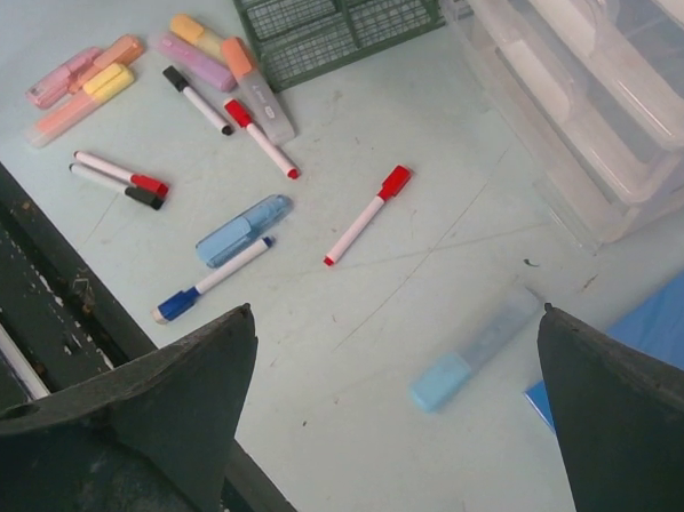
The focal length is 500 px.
### Answer true or false: in the wrist camera view, the gripper is to the left of the black cap at (138, 194).
false

### Turning the image 90 degrees counterclockwise, in which half would the black cap at (138, 194) land, bottom or top?
bottom

